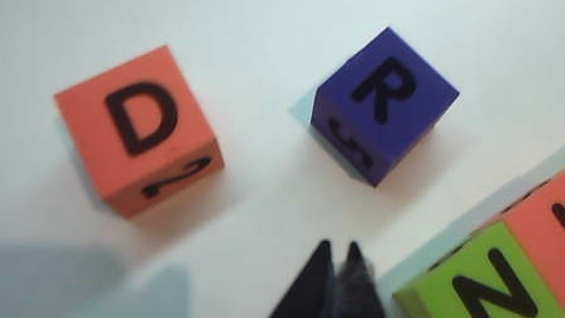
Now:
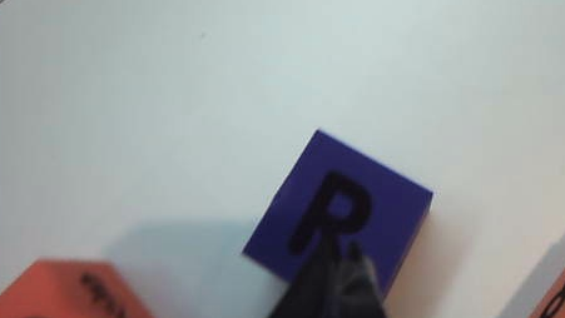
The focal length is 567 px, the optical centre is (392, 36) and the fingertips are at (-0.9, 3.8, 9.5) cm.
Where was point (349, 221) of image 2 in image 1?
[397, 92]
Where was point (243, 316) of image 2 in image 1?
[277, 155]
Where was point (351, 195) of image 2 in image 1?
[402, 77]
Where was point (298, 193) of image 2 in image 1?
[365, 64]
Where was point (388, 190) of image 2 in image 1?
[429, 83]
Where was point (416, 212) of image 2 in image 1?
[444, 103]
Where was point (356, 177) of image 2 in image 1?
[408, 66]
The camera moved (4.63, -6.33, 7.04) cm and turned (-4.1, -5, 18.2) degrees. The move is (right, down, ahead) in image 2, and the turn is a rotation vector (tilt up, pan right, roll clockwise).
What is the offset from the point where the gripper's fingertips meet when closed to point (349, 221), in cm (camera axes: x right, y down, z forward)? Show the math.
In image 1: (397, 92)
Lens distortion: small
Without the rotation = (397, 92) rotated by (4.1, 5, -18.2) degrees = (457, 40)
Shift in y = 40 - 221 = -181 px
Pixels from centre = 40 - 36 = 4 px
Depth = (focal length * move down - pixels from centre * move ahead) / shift = (567 * (-6.33) - 4 * 7.04) / (-181) = (-3589.11 - 28.16) / (-181) = -3617.27 / (-181) = 20.0 cm
Right of the camera = (x - centre x) * depth / focal length = (349 - 392) * 20.0 / 567 = -1.5 cm
Down from the camera = (y - centre y) * depth / focal length = (221 - 36) * 20.0 / 567 = 6.5 cm
From the fingertips = (right, down, depth) - fingertips = (-1.5, 6.5, 20.0) - (-0.9, 3.8, 9.5) = (-0.6, 2.7, 10.5) cm
Would closing now pinch that exact spot? no
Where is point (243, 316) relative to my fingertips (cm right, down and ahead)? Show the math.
In image 1: (277, 155)
Lens distortion: small
Without the rotation = (277, 155) rotated by (4.1, 5, -18.2) degrees = (364, 134)
Shift in y = 134 - 316 = -182 px
Pixels from centre = 134 - 36 = 98 px
Depth = (focal length * move down - pixels from centre * move ahead) / shift = (567 * (-6.33) - 98 * 7.04) / (-182) = (-3589.11 - 689.92) / (-182) = -4279.03 / (-182) = 23.5 cm
Right of the camera = (x - centre x) * depth / focal length = (243 - 392) * 23.5 / 567 = -6.2 cm
Down from the camera = (y - centre y) * depth / focal length = (316 - 36) * 23.5 / 567 = 11.6 cm
From the fingertips = (right, down, depth) - fingertips = (-6.2, 11.6, 23.5) - (-0.9, 3.8, 9.5) = (-5.3, 7.8, 14.0) cm
Would closing now pinch that exact spot? no
